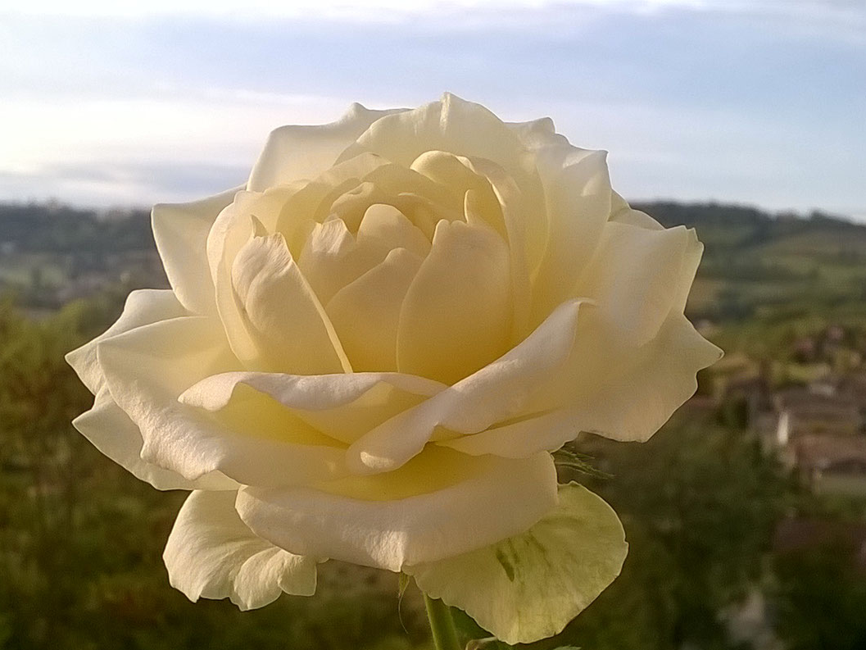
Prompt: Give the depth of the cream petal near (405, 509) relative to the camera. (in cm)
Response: 19.7cm

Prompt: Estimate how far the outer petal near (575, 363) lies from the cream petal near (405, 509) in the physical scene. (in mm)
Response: 37mm

